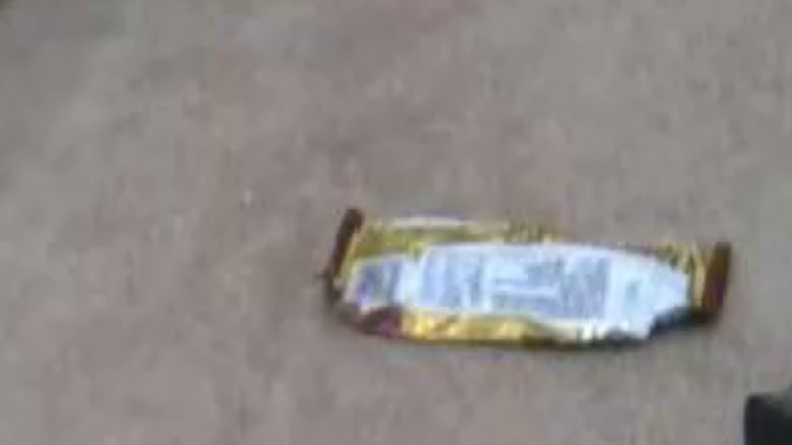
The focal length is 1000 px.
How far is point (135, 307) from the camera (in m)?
0.577
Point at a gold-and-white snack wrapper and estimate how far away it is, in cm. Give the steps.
Location: (524, 279)
Endpoints: (323, 271), (724, 303)
Apparent size = sqrt((724 - 323)^2 + (303 - 271)^2) = 402 px
Physical size: about 19.8 cm
Depth = focal length * physical size / apparent size = 1000 * 19.8 / 402 = 49.3 cm
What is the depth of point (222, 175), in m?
0.638
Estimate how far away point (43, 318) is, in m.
0.594
